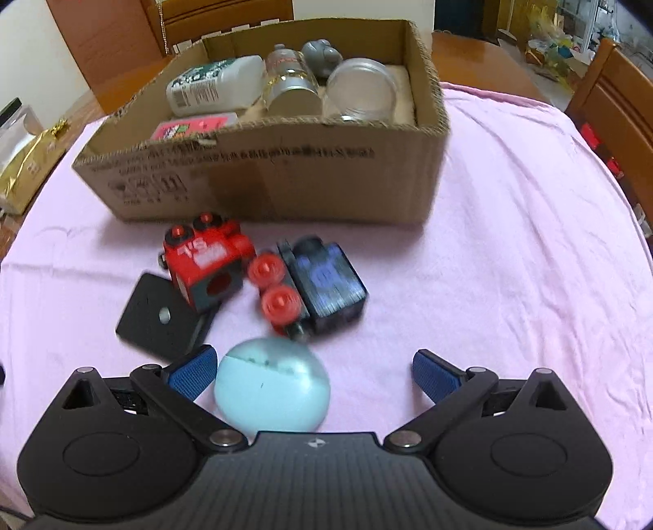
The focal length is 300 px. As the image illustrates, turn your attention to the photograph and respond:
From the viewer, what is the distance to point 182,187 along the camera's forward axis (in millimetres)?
177

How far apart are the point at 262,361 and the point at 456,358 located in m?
0.102

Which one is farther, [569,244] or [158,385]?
[569,244]

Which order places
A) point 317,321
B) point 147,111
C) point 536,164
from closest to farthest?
1. point 317,321
2. point 536,164
3. point 147,111

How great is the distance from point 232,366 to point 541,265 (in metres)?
0.197

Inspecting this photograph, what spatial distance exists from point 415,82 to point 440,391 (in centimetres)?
24.1

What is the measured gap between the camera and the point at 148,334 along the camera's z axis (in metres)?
0.167

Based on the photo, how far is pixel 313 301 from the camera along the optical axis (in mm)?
144

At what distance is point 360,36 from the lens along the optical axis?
25.7 centimetres

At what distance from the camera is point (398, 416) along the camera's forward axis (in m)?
0.140

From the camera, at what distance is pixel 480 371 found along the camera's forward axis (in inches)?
3.43

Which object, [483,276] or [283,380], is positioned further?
[483,276]

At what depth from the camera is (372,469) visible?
0.155 feet

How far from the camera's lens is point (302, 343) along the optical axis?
0.534ft

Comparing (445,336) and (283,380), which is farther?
(445,336)

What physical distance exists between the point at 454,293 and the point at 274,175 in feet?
0.405

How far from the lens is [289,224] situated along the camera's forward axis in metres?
0.201

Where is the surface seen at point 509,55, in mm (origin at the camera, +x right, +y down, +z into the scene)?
(338, -396, 341)

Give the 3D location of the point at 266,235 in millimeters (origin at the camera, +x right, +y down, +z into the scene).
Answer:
(-34, -30, 199)

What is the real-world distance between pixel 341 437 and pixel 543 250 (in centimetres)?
19.4

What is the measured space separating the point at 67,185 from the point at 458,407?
44.6 centimetres

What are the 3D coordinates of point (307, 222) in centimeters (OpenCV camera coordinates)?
(-0.7, -3.8, 19.9)

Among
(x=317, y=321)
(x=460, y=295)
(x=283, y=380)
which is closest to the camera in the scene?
(x=283, y=380)
